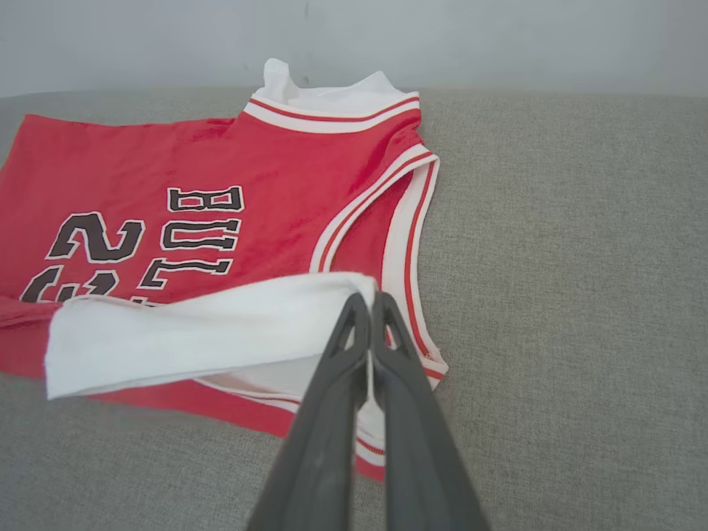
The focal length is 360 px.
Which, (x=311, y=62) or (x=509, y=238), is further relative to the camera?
(x=311, y=62)

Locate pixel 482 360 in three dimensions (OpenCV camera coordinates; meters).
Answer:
(0.068, 0.050, 0.187)

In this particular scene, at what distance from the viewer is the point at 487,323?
0.196 metres

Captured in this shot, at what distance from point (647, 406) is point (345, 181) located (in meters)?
0.222

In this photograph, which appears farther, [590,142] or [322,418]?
[590,142]

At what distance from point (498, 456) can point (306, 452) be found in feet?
0.477

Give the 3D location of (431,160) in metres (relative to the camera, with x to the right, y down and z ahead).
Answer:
(0.051, -0.070, 0.238)

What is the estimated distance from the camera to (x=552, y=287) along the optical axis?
0.655 feet

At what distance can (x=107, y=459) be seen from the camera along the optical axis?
0.679 feet

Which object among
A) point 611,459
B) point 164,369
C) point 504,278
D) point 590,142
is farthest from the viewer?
point 590,142

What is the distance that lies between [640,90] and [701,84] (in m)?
0.066

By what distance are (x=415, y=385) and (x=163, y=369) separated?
99 mm

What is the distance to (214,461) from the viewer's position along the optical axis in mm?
195

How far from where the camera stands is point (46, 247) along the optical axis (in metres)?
0.286

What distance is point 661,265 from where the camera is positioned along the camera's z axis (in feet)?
0.642

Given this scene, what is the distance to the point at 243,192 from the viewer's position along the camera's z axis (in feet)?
0.908

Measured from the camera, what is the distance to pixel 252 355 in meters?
0.121

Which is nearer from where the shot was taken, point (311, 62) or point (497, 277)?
point (497, 277)

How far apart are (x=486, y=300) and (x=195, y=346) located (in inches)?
5.89

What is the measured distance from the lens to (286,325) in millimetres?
120

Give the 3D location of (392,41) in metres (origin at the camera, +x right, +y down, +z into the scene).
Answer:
(0.049, -0.283, 0.449)

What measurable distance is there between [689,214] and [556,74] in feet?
0.975

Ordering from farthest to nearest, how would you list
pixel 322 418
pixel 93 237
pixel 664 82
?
pixel 664 82
pixel 93 237
pixel 322 418
